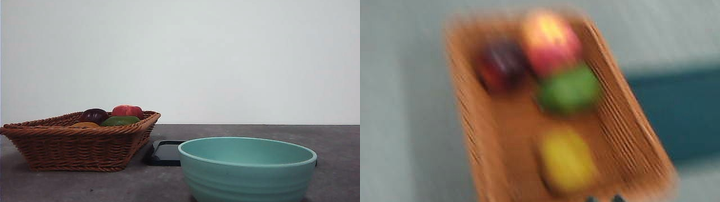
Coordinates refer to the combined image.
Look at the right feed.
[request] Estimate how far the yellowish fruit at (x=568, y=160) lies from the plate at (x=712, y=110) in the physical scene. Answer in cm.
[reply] Around 25.7 cm
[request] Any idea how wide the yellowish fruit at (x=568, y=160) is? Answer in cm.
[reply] Around 5.2 cm
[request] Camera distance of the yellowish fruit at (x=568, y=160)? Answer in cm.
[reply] Around 43.8 cm
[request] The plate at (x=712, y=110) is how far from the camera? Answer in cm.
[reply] Around 60.6 cm
